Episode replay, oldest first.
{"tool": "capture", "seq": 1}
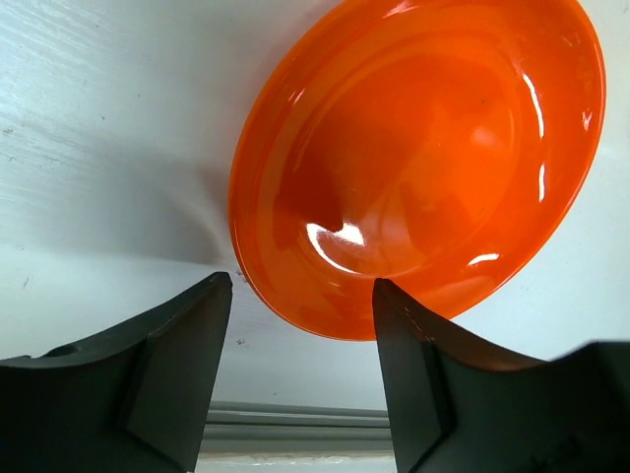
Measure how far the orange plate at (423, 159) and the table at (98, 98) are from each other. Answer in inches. ~4.4 in.
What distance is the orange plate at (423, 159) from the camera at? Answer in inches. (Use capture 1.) ~5.9 in.
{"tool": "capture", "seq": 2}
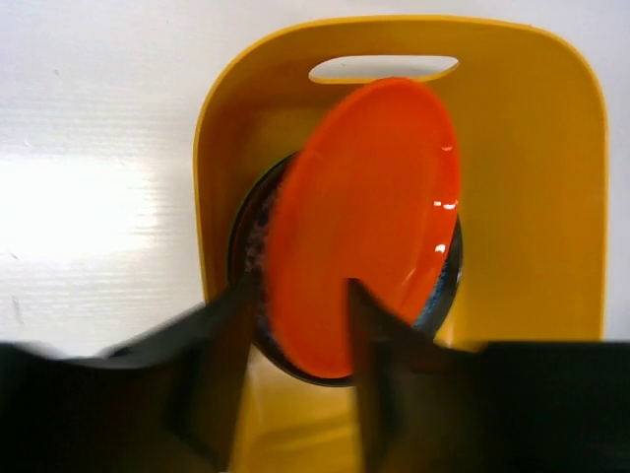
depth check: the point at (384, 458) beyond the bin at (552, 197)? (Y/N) N.
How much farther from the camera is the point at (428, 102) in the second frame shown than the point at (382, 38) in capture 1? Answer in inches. 2.6 in.
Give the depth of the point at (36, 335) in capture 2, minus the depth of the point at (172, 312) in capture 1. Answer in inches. 5.2 in.
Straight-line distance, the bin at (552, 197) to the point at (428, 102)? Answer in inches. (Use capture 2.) ~4.1 in.
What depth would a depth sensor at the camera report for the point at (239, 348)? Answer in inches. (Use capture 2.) ~5.4 in.
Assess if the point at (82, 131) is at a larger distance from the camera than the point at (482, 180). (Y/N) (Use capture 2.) N.
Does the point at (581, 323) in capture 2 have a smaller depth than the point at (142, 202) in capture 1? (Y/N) N.
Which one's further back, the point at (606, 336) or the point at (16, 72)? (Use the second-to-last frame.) The point at (606, 336).
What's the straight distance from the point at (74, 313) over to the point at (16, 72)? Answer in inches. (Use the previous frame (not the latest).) ~3.5 in.
